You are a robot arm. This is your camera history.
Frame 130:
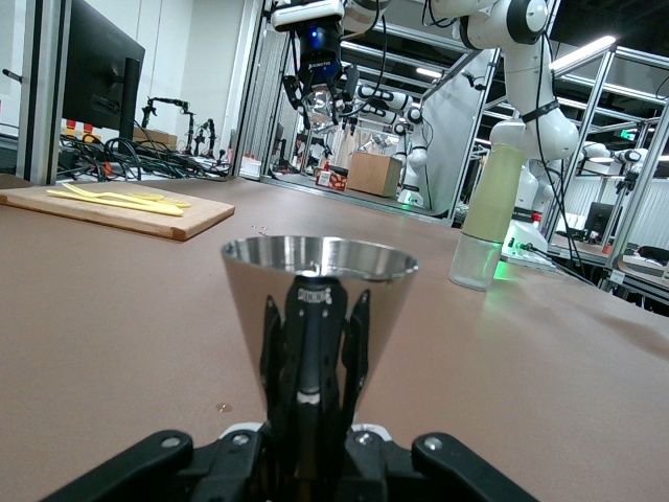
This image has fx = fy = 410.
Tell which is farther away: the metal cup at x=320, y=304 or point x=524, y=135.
point x=524, y=135
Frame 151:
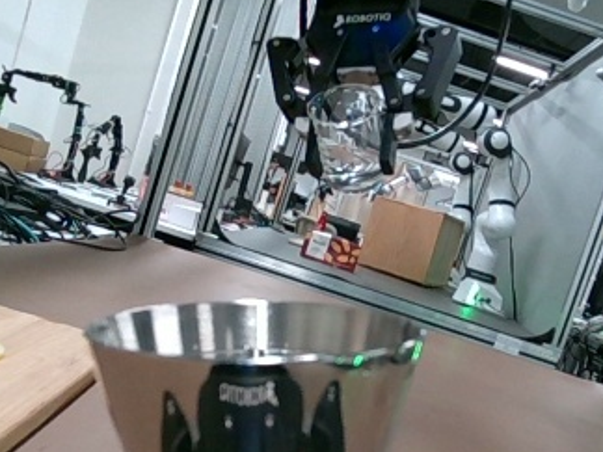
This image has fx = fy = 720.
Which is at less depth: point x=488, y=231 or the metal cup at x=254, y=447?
metal cup at x=254, y=447
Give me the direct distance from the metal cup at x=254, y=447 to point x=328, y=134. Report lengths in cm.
49.3
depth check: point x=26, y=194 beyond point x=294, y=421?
Yep.
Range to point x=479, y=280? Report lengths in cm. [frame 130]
66.1
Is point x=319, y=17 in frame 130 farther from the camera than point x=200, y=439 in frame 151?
Yep.
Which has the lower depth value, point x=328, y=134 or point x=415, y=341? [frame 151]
point x=415, y=341
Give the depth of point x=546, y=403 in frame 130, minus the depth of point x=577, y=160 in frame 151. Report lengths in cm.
-237.7
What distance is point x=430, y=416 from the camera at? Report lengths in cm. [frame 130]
25.8
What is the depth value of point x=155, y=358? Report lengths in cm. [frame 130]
25.3
